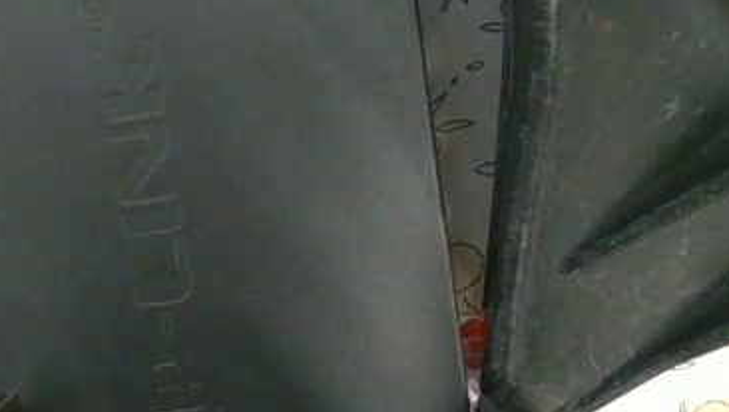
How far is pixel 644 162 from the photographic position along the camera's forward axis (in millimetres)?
130

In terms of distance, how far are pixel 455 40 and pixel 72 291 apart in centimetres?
8.7

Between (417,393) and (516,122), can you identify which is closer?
(516,122)

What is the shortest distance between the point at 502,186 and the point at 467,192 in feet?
0.123

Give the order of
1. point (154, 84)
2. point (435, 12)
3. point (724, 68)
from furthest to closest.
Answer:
point (435, 12), point (154, 84), point (724, 68)

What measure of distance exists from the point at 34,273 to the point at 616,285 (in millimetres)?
96

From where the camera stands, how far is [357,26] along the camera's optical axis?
0.480 ft

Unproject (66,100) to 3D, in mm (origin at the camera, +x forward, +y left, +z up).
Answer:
(143, 51, 18)

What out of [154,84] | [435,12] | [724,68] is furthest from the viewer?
[435,12]

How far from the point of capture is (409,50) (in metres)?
0.147

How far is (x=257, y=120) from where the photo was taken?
145 mm

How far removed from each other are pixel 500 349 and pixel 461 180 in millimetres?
42

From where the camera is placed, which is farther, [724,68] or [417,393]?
[417,393]

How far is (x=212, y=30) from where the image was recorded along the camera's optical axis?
144 mm

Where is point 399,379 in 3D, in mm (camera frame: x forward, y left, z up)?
(147, -6, -30)

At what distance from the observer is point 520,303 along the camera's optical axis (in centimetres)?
13.8

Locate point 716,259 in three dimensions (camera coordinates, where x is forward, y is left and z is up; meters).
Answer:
(0.134, -0.052, -0.008)

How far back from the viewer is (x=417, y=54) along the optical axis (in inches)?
5.80

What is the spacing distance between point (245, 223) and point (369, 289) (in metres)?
0.024

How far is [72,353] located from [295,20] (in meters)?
0.068

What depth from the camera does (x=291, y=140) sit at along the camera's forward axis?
0.477ft

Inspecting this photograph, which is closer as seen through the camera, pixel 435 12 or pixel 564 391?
pixel 564 391

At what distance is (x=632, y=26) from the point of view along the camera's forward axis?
122 mm
